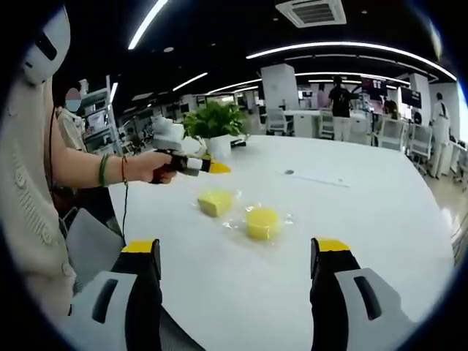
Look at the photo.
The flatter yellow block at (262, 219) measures 7.0 cm across.
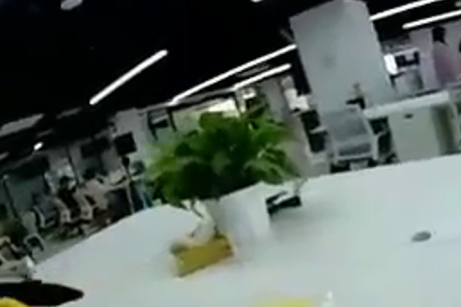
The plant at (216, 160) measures 19.1 cm across.
